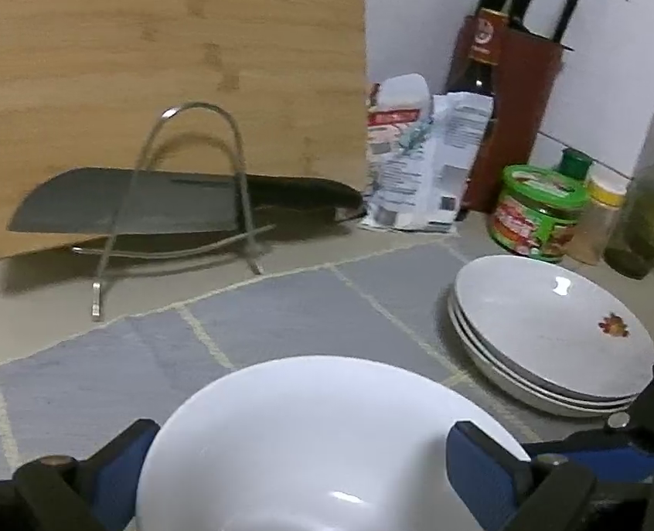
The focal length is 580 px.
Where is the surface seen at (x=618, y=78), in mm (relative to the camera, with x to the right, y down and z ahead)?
(360, -233, 621)

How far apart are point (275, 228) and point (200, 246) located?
0.349ft

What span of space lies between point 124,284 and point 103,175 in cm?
10.2

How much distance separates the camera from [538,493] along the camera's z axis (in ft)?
0.282

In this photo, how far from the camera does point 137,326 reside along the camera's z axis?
0.390 metres

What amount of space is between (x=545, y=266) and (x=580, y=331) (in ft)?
0.223

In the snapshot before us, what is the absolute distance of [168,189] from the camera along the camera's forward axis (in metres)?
0.398

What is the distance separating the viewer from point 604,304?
478 millimetres

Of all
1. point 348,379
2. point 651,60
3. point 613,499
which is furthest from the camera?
point 651,60

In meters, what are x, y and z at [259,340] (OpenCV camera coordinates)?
(-0.048, 0.053, 0.404)

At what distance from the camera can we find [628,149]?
633 millimetres

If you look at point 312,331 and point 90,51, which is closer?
point 90,51

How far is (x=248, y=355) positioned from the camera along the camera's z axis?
388mm

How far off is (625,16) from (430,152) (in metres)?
0.321

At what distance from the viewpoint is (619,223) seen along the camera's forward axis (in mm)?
643

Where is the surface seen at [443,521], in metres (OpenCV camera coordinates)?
(0.035, 0.076, 0.158)

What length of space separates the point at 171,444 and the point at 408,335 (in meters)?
0.325

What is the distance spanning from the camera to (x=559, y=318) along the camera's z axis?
1.578 ft

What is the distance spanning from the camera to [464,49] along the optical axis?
0.613 meters

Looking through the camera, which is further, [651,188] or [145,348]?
[651,188]

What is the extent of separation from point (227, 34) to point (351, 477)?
35.4cm

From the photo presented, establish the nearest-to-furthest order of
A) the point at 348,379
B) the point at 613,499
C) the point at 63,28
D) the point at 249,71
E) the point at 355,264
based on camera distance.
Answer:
the point at 613,499, the point at 348,379, the point at 63,28, the point at 249,71, the point at 355,264

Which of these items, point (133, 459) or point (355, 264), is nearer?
point (133, 459)
